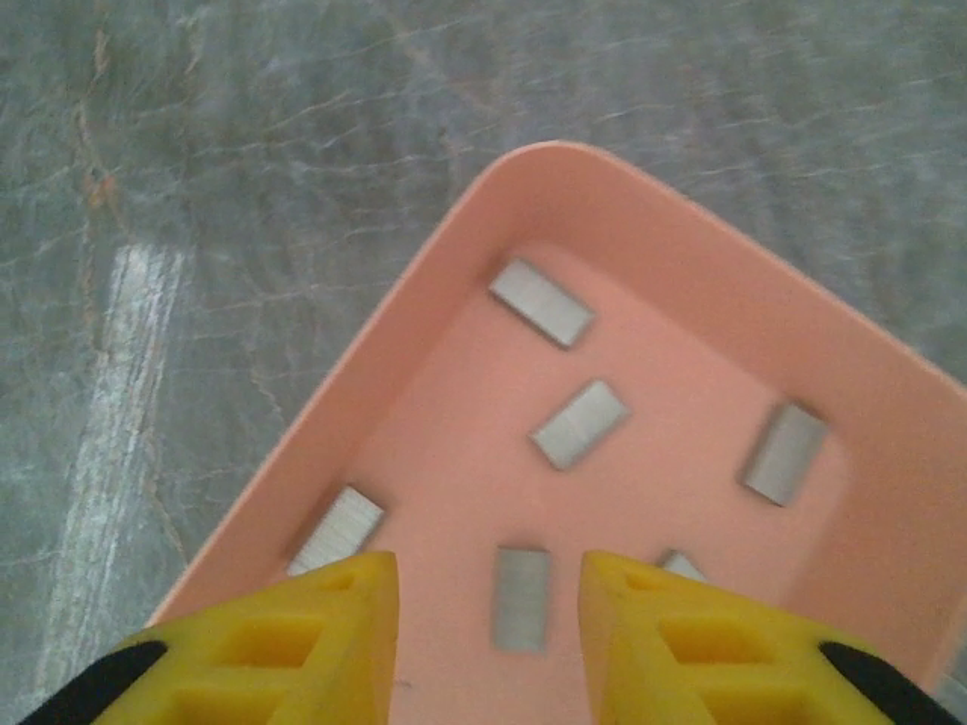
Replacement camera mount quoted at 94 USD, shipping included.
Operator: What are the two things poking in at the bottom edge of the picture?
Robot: Gripper fingers
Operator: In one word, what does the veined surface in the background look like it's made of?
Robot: Stone
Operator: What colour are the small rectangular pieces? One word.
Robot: Grey
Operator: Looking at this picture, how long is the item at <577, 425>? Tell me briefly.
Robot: It measures roughly 2.4 centimetres.
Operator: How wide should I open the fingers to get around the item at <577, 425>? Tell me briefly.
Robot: That'd be about 1.3 centimetres.
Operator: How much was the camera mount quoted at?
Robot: 94 USD
